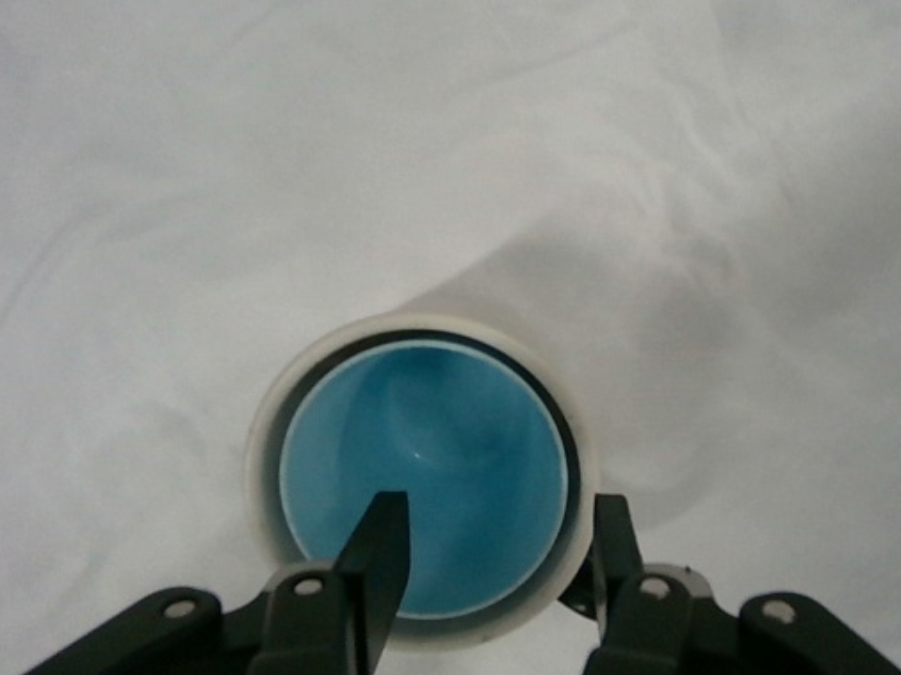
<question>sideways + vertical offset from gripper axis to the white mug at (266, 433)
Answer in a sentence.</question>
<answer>It's 62 mm to the left and 26 mm up in the gripper's frame.</answer>
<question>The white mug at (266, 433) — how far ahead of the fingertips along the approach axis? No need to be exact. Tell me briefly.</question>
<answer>18 mm more.</answer>
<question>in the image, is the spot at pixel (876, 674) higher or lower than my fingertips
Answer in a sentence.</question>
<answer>In the image, the spot at pixel (876, 674) appears lower than the fingertips.</answer>
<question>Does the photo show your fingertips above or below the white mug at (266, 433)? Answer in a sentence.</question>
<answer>The fingertips appear below the white mug at (266, 433) in the photo.</answer>
